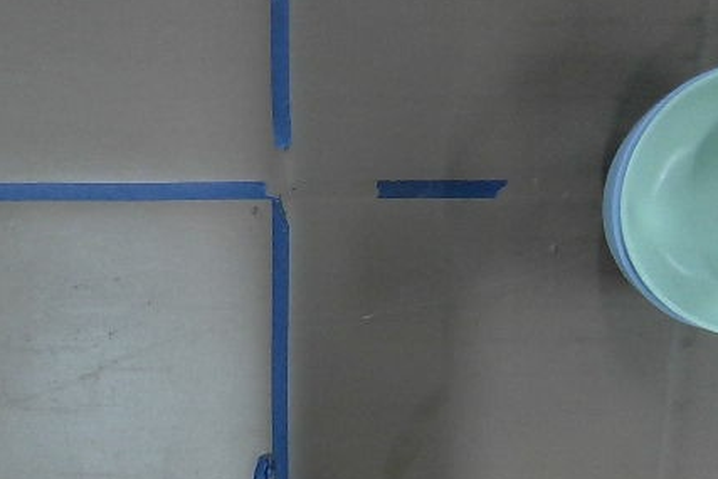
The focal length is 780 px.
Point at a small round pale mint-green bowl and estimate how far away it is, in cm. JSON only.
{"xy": [705, 184], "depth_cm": 44.0}
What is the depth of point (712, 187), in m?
0.44
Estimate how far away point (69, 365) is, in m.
0.47
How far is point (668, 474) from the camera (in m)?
0.48
